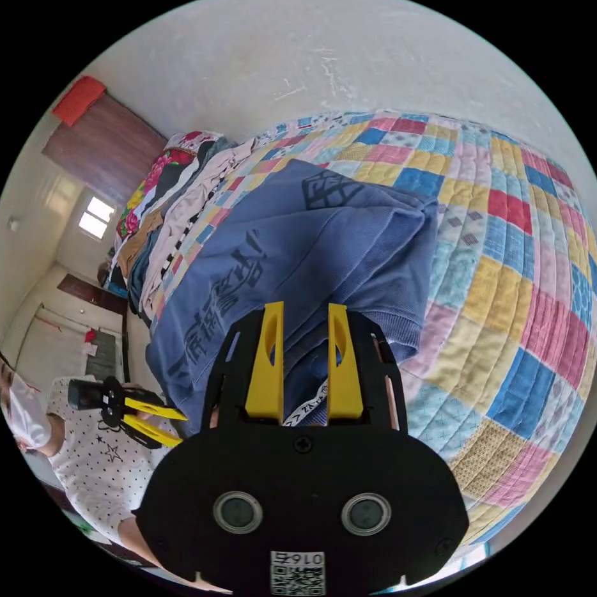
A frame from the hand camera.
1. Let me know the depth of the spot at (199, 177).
Roughly 67.1 cm.
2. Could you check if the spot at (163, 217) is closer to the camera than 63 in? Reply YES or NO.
YES.
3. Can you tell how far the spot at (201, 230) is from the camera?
Roughly 55.7 cm.
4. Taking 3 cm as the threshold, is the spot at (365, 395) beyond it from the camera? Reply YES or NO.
YES.
